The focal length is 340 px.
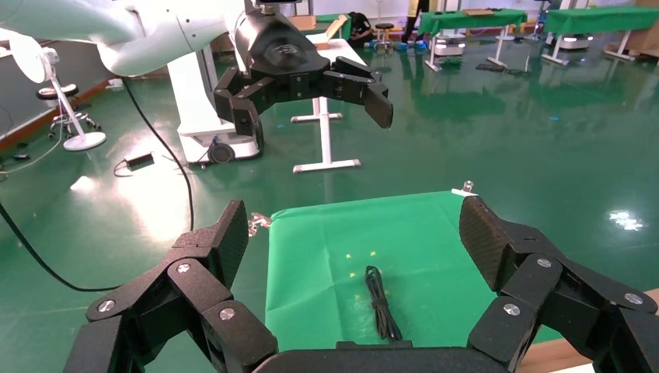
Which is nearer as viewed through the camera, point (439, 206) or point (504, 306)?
point (504, 306)

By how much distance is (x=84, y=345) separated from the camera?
74 mm

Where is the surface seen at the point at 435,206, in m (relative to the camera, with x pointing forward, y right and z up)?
(0.938, 0.287, -0.044)

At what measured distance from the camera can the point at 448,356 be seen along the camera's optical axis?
0.07 m

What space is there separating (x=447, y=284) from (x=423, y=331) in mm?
128

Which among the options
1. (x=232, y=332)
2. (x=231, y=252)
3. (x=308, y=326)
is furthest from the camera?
(x=308, y=326)

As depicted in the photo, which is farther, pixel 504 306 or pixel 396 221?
pixel 396 221

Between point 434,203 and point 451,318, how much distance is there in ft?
1.21

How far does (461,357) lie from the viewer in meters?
0.07

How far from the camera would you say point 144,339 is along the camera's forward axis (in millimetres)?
91

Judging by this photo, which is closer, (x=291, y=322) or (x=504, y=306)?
(x=504, y=306)

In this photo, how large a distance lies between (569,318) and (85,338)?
0.12 m

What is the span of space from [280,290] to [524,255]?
666 mm

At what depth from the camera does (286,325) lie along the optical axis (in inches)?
25.49

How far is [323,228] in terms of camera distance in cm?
88.2

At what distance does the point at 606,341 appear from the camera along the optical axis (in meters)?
0.09

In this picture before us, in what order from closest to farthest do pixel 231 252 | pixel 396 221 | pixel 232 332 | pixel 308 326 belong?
pixel 232 332 < pixel 231 252 < pixel 308 326 < pixel 396 221

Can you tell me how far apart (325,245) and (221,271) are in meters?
0.72

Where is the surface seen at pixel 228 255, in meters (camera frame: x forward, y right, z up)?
(0.122, -0.037, -0.023)

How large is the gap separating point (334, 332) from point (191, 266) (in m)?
0.59

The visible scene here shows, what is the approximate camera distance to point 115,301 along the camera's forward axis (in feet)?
0.29

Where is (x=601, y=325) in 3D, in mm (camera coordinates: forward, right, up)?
(89, 71, -36)

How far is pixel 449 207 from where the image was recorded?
3.056ft
